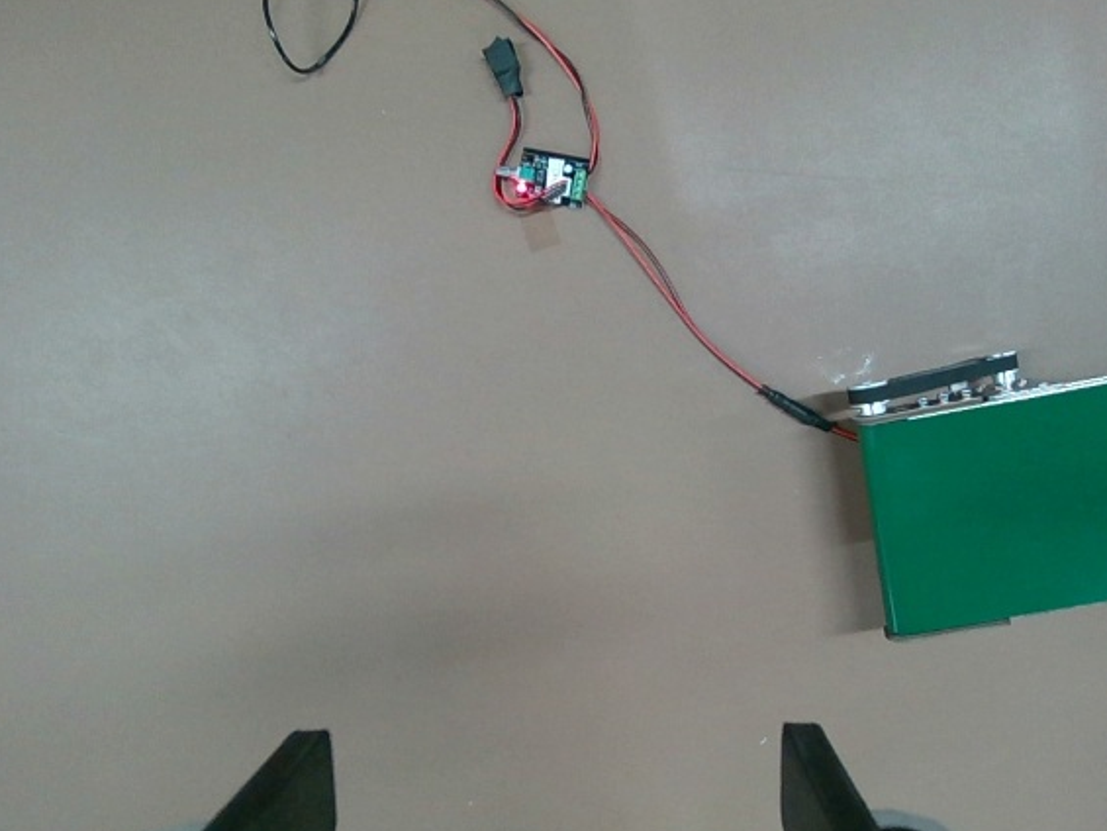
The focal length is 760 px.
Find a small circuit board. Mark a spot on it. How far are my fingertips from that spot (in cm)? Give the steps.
Where the fingertips would meet: pixel (561, 744), depth ≈ 16.4 cm
Small circuit board: pixel (549, 173), depth ≈ 54.0 cm
Ahead = object depth − fingertip depth = 54.0 − 16.4 = 37.6 cm
Right of the fingertips ≈ -3.2 cm
Down from the fingertips ≈ -26.4 cm
Distance = √(ahead² + right² + down²) = √(37.6² + (-3.2)² + (-26.4)²) = 46.1 cm
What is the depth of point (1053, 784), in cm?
60.4
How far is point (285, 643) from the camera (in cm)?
62.0
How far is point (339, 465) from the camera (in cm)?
59.4
